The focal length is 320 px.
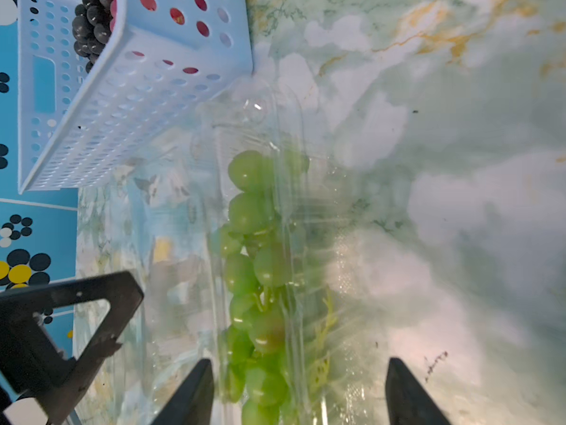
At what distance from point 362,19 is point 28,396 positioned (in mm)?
232

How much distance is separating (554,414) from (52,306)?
0.198 m

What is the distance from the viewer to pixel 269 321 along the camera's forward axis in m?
0.148

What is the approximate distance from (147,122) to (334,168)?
0.161m

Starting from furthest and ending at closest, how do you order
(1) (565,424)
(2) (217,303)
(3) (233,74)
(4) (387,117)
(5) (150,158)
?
(5) (150,158) → (2) (217,303) → (3) (233,74) → (4) (387,117) → (1) (565,424)

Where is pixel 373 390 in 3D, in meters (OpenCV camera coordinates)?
(0.040, 0.073, 0.144)

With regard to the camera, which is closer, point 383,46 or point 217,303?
point 383,46

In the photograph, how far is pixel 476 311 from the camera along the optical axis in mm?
115

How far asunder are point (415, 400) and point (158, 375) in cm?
27.2

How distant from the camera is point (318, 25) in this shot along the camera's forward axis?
0.537 ft

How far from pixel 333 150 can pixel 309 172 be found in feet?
0.058

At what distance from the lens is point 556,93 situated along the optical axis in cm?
9.8

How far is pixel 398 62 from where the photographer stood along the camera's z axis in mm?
134

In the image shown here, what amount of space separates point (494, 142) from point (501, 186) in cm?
1.5

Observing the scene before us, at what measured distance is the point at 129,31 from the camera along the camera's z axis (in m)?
0.140

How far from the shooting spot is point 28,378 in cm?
15.6

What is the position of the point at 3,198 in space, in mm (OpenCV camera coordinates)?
(-434, -22, 506)

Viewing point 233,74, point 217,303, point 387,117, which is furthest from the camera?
point 217,303

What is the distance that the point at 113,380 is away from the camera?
367 millimetres

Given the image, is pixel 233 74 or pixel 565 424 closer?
pixel 565 424

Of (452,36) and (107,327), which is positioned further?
(107,327)

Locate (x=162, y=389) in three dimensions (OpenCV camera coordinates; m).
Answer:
(-0.102, 0.140, 0.283)

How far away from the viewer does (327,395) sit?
161 millimetres
